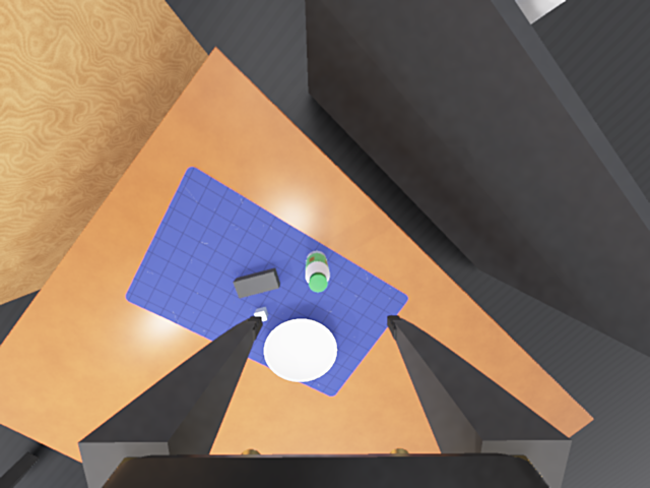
Now find how far the block at column 257, row 283 is from the point at column 183, row 231. (in millimeters)
Answer: 177 millimeters.
If I'm looking through this camera, how far away is the block at column 257, row 283, in millimeters?
Answer: 472 millimeters.
Give me the range from the camera to the bowl at column 300, row 350. (in millimeters)
Answer: 539 millimeters.
Let me know the depth of the bottle at column 317, row 270. (in millimeters)
Answer: 392 millimeters.
Of the cube at column 262, row 312 and the point at column 414, row 232, which lies nearer to the camera?
Answer: The cube at column 262, row 312.
Straight-line distance, the point at column 624, row 67 to the bottle at column 317, row 270, in millimeters?
Answer: 1816 millimeters.
What distance is the point at column 183, row 231 from the camera at, in millimeters?
Answer: 463 millimeters.
